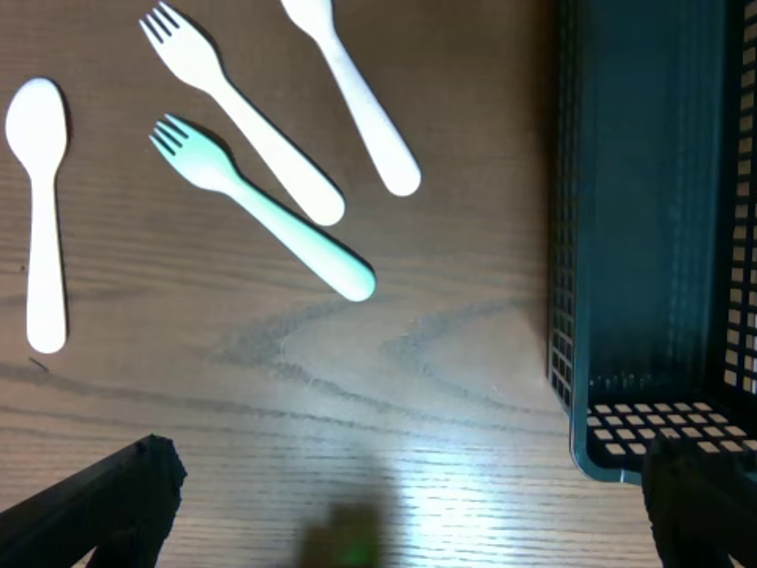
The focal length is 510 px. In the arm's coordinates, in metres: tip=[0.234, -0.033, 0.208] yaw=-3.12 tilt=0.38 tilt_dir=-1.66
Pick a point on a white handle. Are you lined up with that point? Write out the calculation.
White handle: pixel (313, 190)
Spot straight below the gripper: (388, 310)
Offset right in the picture ~ -0.045 m
Offset up in the picture ~ 0.072 m
Picture right, in the arm's axes = (cos(yaw), sin(yaw)) = (cos(-3.12), sin(-3.12)) = (-1.000, -0.022)
Picture up, in the arm's axes = (-sin(yaw), cos(yaw)) = (0.022, -1.000)
Move = offset right * picture right + offset up * picture up = -0.045 * (-1.000, -0.022) + 0.072 * (0.022, -1.000) = (0.047, -0.071) m
Goal = tip + move = (0.234, -0.033) + (0.047, -0.071) = (0.281, -0.104) m
Distance to move = sqrt(0.047**2 + (-0.071)**2) = 0.085 m
Lined up (within 0.02 m)? 0.085 >= 0.02, so no
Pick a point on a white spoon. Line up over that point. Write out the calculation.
White spoon: pixel (35, 115)
Spot straight below the gripper: (388, 310)
Offset right in the picture ~ -0.206 m
Offset up in the picture ~ 0.112 m
Picture right, in the arm's axes = (cos(yaw), sin(yaw)) = (cos(-3.12), sin(-3.12)) = (-1.000, -0.022)
Picture up, in the arm's axes = (-sin(yaw), cos(yaw)) = (0.022, -1.000)
Move = offset right * picture right + offset up * picture up = -0.206 * (-1.000, -0.022) + 0.112 * (0.022, -1.000) = (0.208, -0.107) m
Goal = tip + move = (0.234, -0.033) + (0.208, -0.107) = (0.442, -0.140) m
Distance to move = sqrt(0.208**2 + (-0.107)**2) = 0.234 m
Lined up to begin with (within 0.02 m)? 0.234 >= 0.02, so no
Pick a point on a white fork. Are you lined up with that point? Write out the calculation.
White fork: pixel (186, 52)
Spot straight below the gripper: (388, 310)
Offset right in the picture ~ -0.117 m
Offset up in the picture ~ 0.149 m
Picture right, in the arm's axes = (cos(yaw), sin(yaw)) = (cos(-3.12), sin(-3.12)) = (-1.000, -0.022)
Picture up, in the arm's axes = (-sin(yaw), cos(yaw)) = (0.022, -1.000)
Move = offset right * picture right + offset up * picture up = -0.117 * (-1.000, -0.022) + 0.149 * (0.022, -1.000) = (0.120, -0.146) m
Goal = tip + move = (0.234, -0.033) + (0.120, -0.146) = (0.354, -0.179) m
Distance to move = sqrt(0.120**2 + (-0.146)**2) = 0.189 m
Lined up (within 0.02 m)? 0.189 >= 0.02, so no
